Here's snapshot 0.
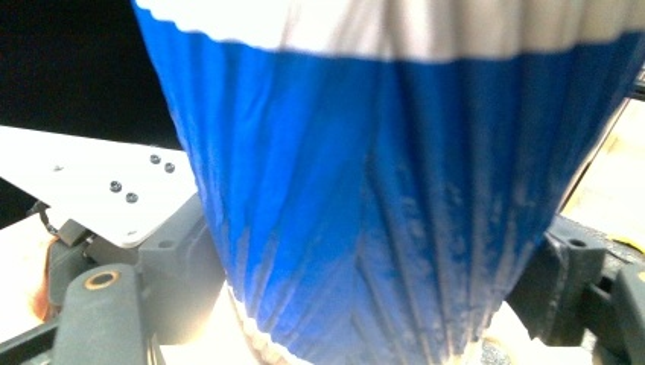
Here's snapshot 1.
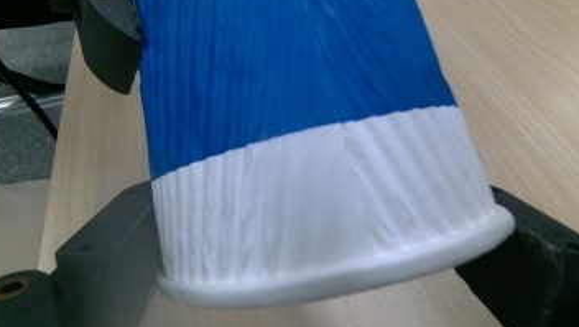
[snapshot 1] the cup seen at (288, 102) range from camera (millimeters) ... 65
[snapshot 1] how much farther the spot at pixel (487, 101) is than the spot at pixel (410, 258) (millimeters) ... 190
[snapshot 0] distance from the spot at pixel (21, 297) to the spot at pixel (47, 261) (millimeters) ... 16
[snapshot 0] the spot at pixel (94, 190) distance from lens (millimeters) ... 128
